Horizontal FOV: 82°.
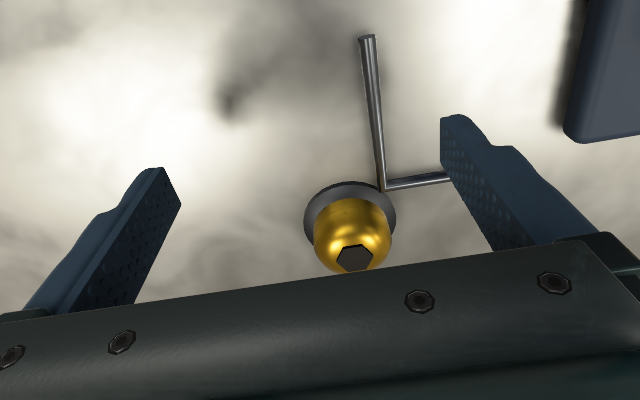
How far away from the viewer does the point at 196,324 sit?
63 millimetres

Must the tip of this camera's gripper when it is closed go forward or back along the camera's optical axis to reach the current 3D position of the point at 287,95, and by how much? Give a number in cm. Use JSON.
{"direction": "forward", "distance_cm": 2.9}

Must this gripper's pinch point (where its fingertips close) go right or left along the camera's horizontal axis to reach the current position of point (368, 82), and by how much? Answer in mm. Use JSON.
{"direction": "right", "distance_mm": 30}

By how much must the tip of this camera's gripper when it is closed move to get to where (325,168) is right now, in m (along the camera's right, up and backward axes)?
(0.010, 0.002, -0.053)

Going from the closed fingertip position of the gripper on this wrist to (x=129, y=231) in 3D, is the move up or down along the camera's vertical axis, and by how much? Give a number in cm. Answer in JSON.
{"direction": "down", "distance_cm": 2.5}

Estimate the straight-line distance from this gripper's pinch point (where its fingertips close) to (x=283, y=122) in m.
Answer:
0.05

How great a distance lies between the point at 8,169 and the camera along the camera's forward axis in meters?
0.20

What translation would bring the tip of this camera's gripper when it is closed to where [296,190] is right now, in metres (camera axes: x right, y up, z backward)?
(-0.006, -0.009, -0.061)

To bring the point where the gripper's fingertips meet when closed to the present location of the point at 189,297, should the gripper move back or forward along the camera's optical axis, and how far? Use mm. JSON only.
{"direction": "back", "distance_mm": 83}

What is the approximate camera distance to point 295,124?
0.19m

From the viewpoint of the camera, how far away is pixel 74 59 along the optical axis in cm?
16.9

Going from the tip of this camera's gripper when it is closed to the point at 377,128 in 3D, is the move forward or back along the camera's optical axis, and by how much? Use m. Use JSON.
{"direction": "forward", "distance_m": 0.032}

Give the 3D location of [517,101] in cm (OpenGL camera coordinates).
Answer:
(9.9, 4.9, -18.5)

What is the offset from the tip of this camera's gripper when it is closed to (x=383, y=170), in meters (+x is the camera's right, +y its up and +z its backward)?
(0.041, 0.001, -0.046)

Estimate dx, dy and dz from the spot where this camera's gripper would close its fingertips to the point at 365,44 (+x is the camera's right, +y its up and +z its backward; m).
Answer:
(0.027, 0.053, -0.009)

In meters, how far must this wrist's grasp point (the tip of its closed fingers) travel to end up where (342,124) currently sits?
0.05

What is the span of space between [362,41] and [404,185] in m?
0.08

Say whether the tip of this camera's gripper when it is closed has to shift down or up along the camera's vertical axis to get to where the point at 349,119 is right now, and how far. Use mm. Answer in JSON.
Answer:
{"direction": "up", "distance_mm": 26}
